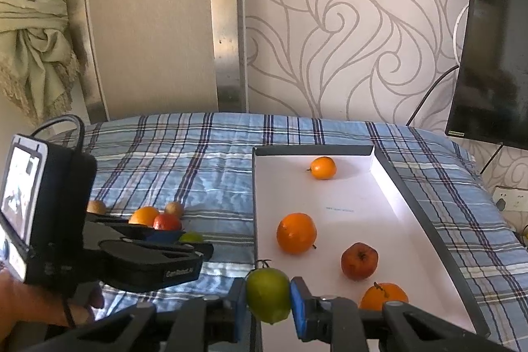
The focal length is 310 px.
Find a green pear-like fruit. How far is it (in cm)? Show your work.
Location: (266, 286)
Edges: (266, 267), (269, 323)
Size in pixels = √((269 − 266)² + (323 − 267)²) = 56 px
Actual size ≈ 2.6 cm
Depth = focal length × actual size ÷ size in pixels = 310 × 2.6 ÷ 56 = 14.4 cm
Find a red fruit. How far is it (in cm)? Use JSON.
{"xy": [360, 258], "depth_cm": 25.1}
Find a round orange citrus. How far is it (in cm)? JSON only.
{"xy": [143, 216], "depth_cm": 31.8}
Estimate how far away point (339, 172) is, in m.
0.41
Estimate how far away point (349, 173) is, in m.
0.41
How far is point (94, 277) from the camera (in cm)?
15.7
